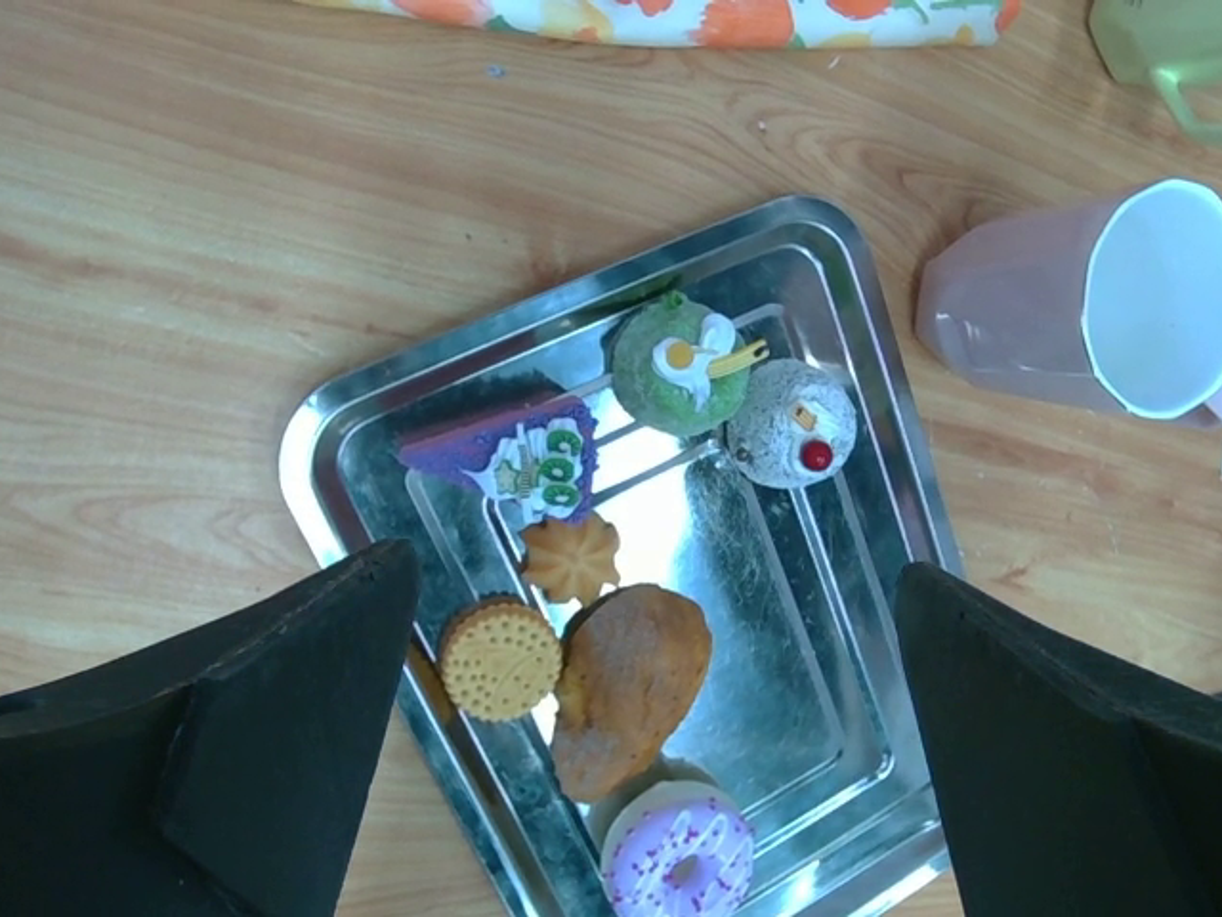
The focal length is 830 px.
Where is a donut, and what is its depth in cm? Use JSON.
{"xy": [680, 841], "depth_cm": 35.0}
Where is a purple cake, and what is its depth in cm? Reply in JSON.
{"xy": [522, 453], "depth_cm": 29.5}
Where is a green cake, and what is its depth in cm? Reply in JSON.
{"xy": [680, 358], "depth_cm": 31.2}
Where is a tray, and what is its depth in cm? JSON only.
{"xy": [787, 558], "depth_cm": 38.1}
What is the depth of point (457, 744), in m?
0.339
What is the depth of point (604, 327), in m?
0.335
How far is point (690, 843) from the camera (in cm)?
35.2
